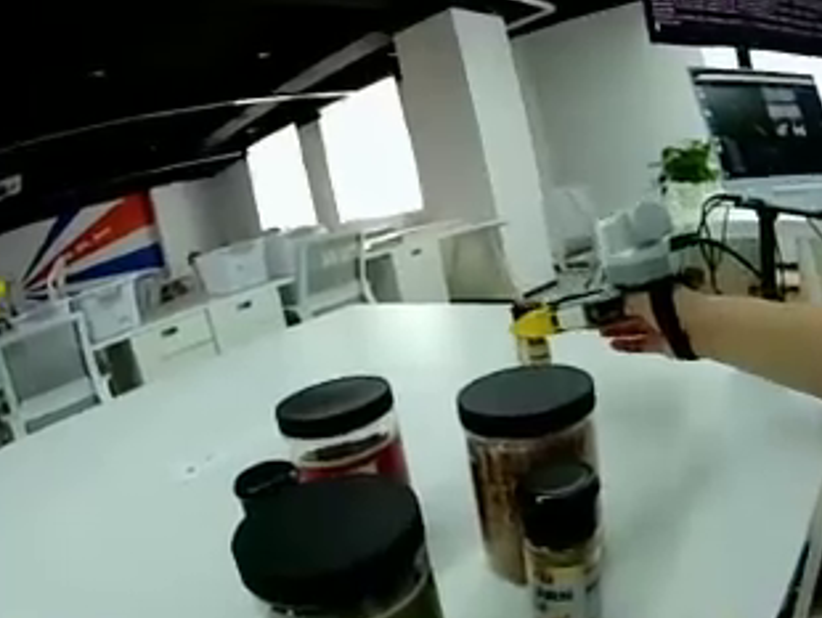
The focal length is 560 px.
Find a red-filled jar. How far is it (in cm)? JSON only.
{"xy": [338, 423], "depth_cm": 36.0}
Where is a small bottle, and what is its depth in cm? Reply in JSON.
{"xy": [560, 492], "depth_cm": 24.0}
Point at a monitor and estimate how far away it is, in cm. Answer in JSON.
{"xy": [767, 120], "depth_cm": 81.7}
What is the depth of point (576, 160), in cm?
490.6
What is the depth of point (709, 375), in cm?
57.9
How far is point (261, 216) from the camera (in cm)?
640.1
